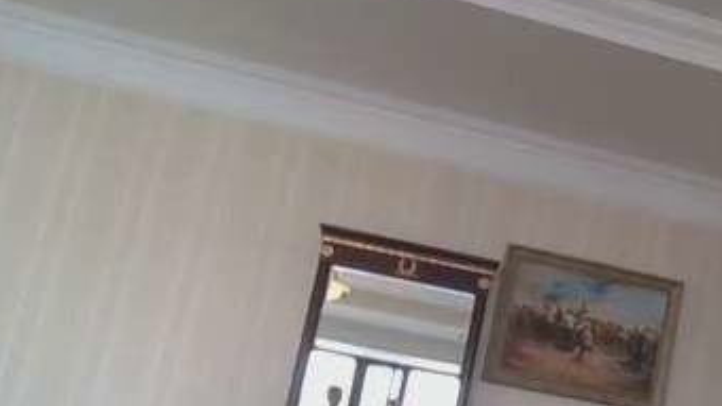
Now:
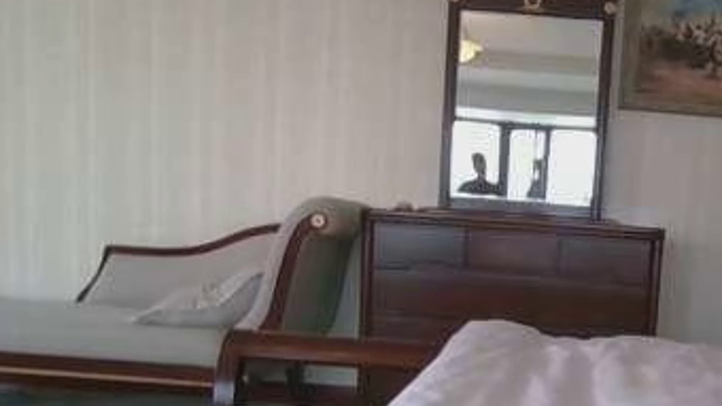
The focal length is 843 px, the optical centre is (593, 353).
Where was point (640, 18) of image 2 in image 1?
[512, 296]
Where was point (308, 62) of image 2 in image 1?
[156, 295]
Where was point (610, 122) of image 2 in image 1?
[472, 391]
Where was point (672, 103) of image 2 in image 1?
[536, 381]
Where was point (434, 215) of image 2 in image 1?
out of view
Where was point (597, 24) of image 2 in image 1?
[470, 296]
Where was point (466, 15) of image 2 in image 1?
[336, 269]
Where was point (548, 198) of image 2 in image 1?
out of view
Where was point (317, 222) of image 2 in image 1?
out of view
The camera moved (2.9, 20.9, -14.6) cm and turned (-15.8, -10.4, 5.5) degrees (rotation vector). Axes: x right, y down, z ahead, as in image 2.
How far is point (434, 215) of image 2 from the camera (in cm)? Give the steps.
In image 1: out of view, so can't triangulate
Depth ~ 318.1 cm
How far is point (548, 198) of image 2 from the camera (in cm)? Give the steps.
In image 1: out of view, so can't triangulate
Depth ~ 363.8 cm
